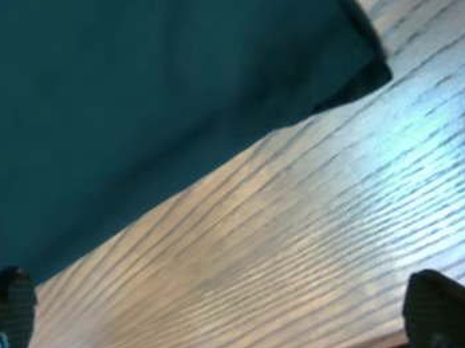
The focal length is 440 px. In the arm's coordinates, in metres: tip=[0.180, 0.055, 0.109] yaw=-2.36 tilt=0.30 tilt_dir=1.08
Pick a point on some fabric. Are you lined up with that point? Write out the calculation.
Fabric: pixel (59, 42)
Spot straight below the gripper: (296, 85)
Gap right in the image ≈ -0.122 m
Gap up in the image ≈ 0.007 m
Image right, in the arm's axes = (cos(yaw), sin(yaw)) = (cos(-2.36), sin(-2.36)) = (-0.710, -0.704)
Image up, in the arm's axes = (-sin(yaw), cos(yaw)) = (0.704, -0.710)
Move = gap right * image right + gap up * image up = -0.122 * (-0.710, -0.704) + 0.007 * (0.704, -0.710) = (0.092, 0.081) m
Goal = tip + move = (0.180, 0.055) + (0.092, 0.081) = (0.272, 0.136) m
Distance to move = sqrt(0.092^2 + 0.081^2) = 0.123 m
Lined up (within 0.02 m)? 0.123 >= 0.02, so no
